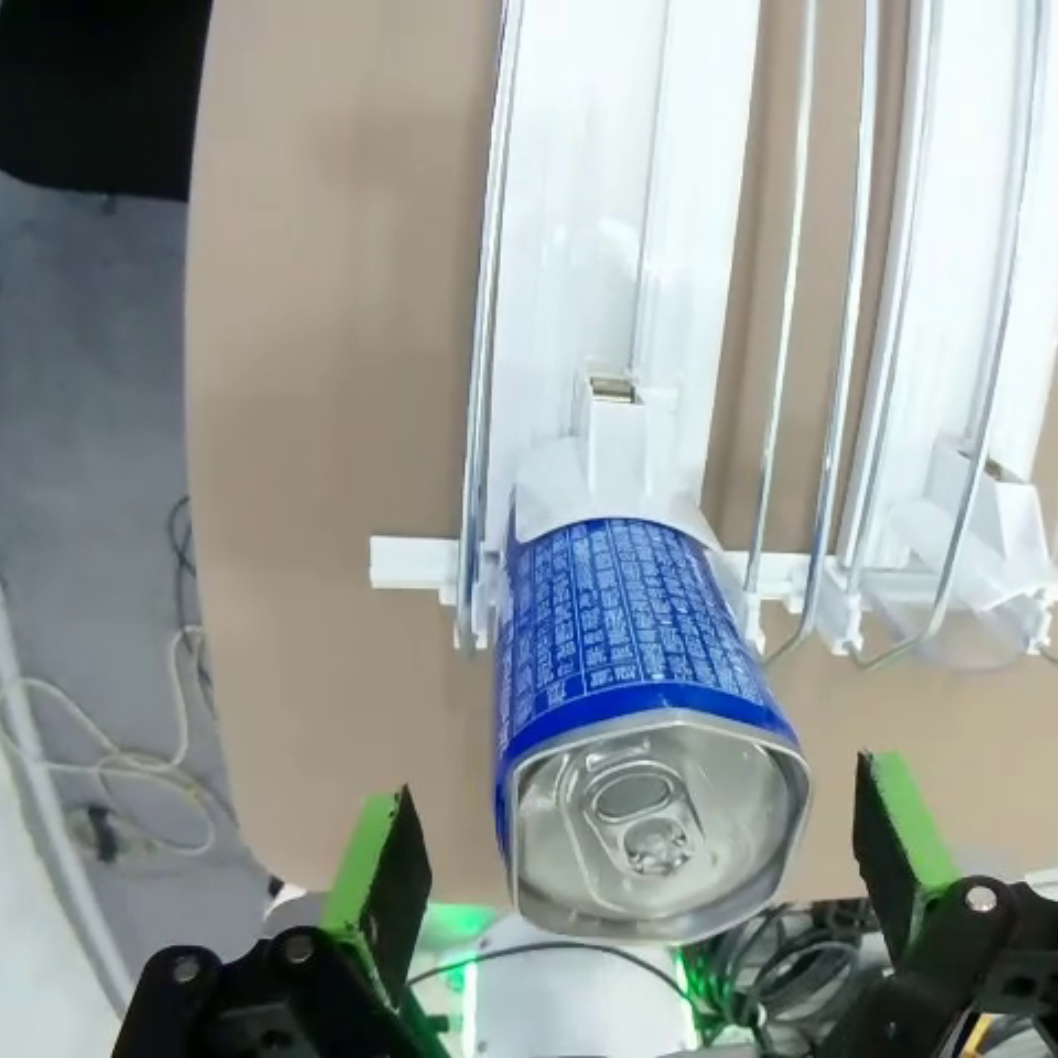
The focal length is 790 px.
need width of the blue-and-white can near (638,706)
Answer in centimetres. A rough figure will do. 5 cm
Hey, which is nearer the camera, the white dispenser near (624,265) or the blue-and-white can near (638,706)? the blue-and-white can
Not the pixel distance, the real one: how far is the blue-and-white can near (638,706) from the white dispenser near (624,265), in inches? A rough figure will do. 6 in
